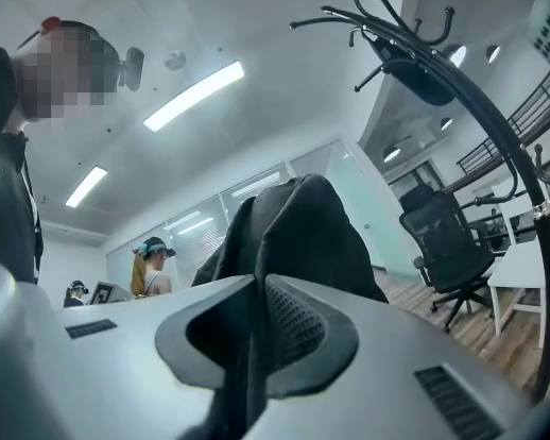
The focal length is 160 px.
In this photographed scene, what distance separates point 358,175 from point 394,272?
5.690 ft

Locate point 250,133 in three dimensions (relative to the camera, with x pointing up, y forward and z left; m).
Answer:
(1.484, 2.489, 0.421)

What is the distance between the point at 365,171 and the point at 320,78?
167.6cm

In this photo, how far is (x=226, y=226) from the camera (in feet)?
7.32

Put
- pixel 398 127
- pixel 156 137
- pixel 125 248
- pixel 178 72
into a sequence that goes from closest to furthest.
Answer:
pixel 178 72 → pixel 156 137 → pixel 125 248 → pixel 398 127

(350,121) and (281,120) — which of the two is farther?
(281,120)

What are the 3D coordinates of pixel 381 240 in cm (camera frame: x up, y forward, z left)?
(-37.1, 238.7, -172.2)

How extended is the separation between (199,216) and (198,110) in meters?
1.62

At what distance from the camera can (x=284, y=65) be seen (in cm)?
171.7

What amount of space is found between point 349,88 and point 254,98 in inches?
55.10

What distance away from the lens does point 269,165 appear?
7.492 ft

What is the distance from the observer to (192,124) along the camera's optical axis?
202.9 cm

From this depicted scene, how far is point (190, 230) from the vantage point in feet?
7.64

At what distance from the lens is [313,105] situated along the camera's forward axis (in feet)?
7.78

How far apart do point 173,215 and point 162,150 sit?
1.14 meters

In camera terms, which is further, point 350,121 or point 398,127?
point 398,127

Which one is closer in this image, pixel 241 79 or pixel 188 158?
pixel 241 79

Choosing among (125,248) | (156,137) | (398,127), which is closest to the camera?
(156,137)

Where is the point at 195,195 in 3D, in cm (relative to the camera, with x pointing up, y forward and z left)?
(38.4, 239.9, 128.2)

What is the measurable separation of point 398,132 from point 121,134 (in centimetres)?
618.3

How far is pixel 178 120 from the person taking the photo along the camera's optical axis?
1.88 meters

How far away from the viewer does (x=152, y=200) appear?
8.386 feet

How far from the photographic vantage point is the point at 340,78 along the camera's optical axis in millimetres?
1625
